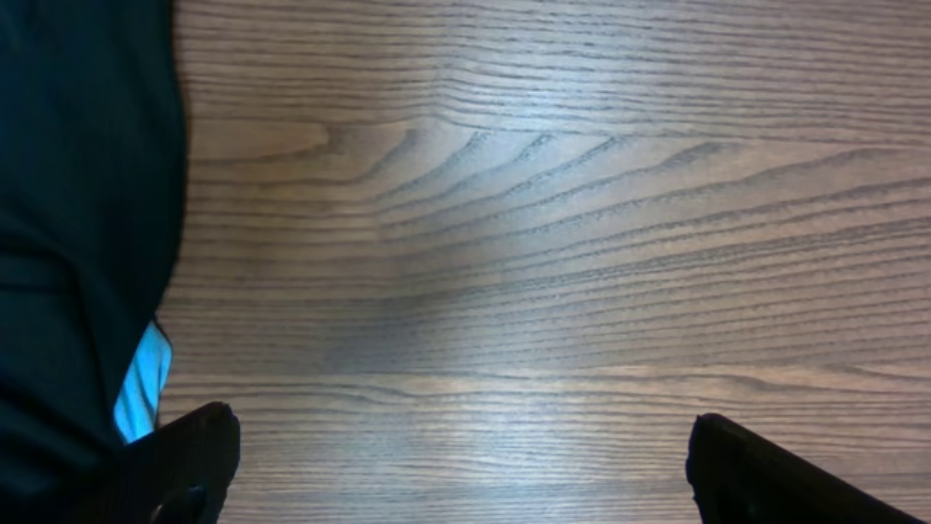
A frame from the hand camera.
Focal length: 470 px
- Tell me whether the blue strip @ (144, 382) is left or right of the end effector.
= left
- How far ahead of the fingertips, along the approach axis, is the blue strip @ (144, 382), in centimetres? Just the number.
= 10.4
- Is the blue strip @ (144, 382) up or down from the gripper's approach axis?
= down
